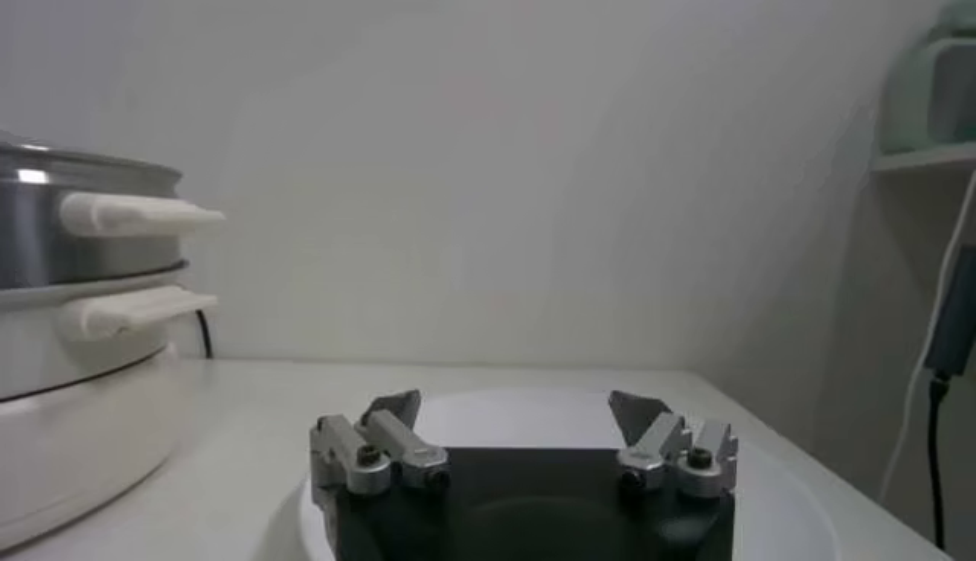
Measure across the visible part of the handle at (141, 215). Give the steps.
Actual span ≈ 2.2 cm
Edges: (140, 235), (143, 197)
Apparent span = sqrt((143 - 140)^2 + (235 - 197)^2) = 38 px
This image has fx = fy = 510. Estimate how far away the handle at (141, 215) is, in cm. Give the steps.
Distance = focal length * actual span / apparent span = 510 * 2.2 / 38 = 29.5 cm
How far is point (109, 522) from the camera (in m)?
0.303
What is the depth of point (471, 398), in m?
0.470
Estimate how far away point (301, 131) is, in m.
0.626
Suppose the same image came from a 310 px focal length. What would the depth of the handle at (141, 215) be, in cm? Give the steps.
Distance = focal length * actual span / apparent span = 310 * 2.2 / 38 = 17.9 cm
